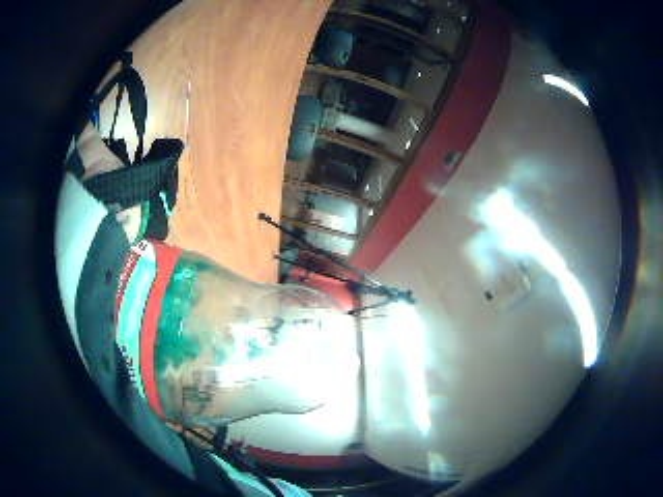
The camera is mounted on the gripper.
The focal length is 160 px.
What depth would a depth sensor at the camera report for the point at 241,119? A rough figure will do.
=> Measured from the camera, the point at 241,119 is 10 inches away.
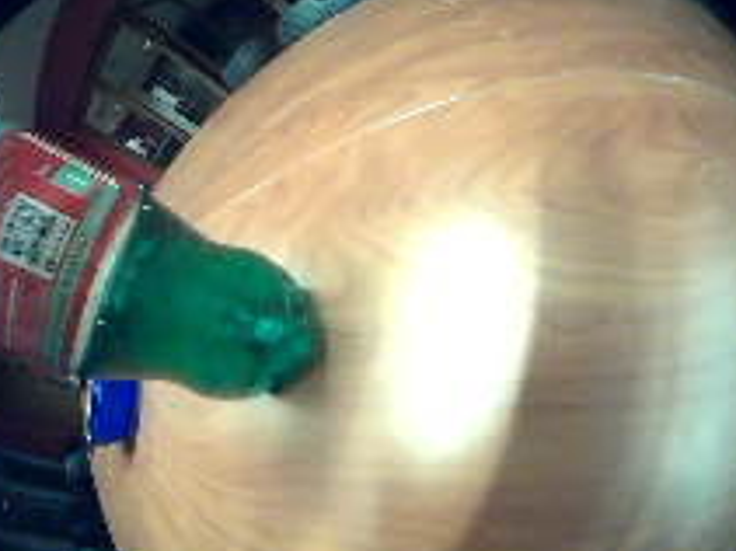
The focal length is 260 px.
What depth would a depth sensor at the camera report for the point at 465,92? A rough figure will do.
=> Measured from the camera, the point at 465,92 is 5 inches away.
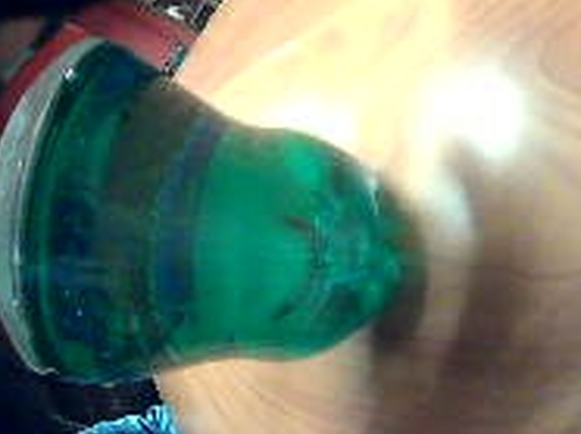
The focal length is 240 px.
What depth would a depth sensor at the camera report for the point at 213,35? A rough figure will do.
=> Measured from the camera, the point at 213,35 is 19 inches away.
